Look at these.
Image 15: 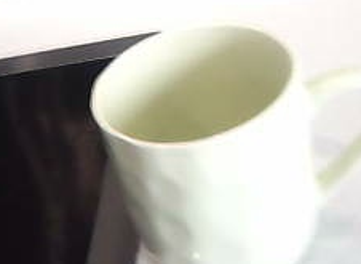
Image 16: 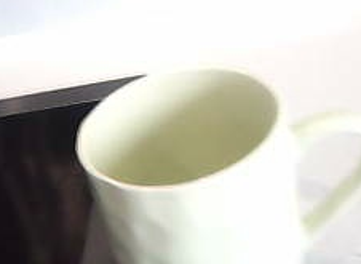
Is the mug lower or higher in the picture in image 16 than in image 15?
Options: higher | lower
lower
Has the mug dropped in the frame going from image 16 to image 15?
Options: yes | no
no
